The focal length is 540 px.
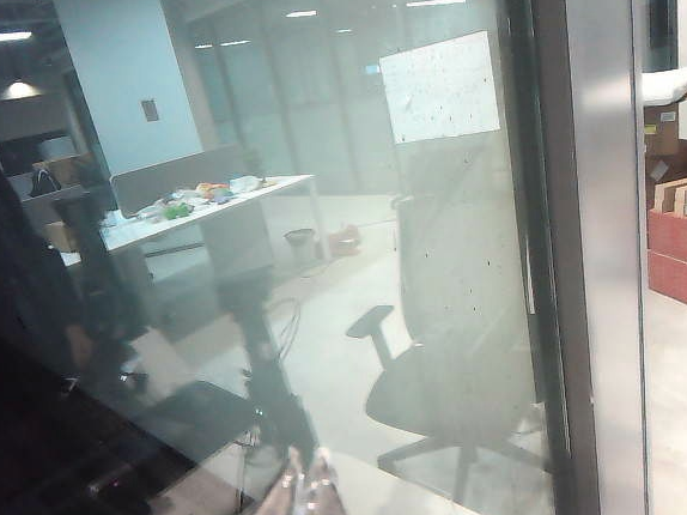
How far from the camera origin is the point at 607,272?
0.797m

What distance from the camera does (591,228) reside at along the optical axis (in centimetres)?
74.3

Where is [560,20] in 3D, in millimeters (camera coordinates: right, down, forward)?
(257, -280, 640)

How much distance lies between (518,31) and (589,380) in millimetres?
499

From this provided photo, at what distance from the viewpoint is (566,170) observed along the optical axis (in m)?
0.701

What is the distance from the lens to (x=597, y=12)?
27.11 inches

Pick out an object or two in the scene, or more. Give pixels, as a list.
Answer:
- office chair (444, 377)
- glass (360, 210)

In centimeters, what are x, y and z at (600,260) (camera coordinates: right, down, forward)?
(36.9, 0.4, 77.4)

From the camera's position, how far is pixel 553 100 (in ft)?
2.229

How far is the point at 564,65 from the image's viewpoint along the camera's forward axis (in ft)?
2.151

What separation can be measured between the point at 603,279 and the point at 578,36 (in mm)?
342

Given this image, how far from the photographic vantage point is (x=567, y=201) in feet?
2.345

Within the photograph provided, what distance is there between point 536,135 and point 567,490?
0.594 meters

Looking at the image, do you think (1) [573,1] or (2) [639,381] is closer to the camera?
(1) [573,1]

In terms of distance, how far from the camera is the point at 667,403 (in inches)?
83.74

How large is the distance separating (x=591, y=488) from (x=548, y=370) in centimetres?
21.4
